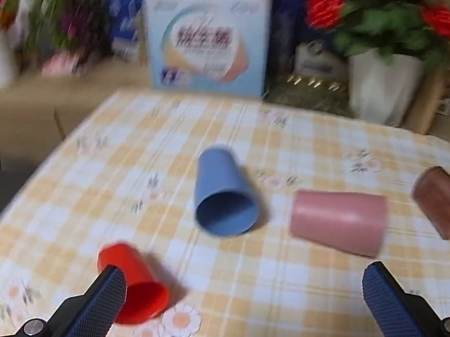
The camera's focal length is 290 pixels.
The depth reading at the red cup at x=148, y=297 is 10.6 inches.
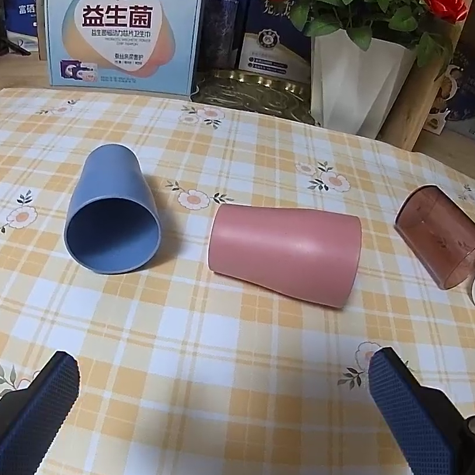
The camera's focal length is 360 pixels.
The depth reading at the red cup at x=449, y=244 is 11.4 inches.
